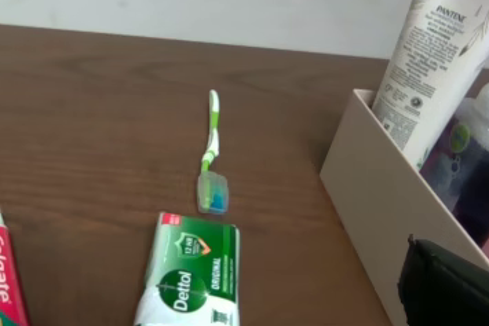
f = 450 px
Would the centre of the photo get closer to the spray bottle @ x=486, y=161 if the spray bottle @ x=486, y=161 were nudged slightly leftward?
Yes
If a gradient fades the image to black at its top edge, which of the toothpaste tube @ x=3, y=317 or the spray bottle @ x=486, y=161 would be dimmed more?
The spray bottle
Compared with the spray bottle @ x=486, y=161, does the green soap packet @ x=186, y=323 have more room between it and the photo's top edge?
Yes
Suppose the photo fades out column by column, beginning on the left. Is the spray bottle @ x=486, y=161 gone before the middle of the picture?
No
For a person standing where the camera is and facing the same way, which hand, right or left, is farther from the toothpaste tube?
Right
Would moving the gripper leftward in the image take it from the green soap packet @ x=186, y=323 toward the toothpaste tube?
Yes
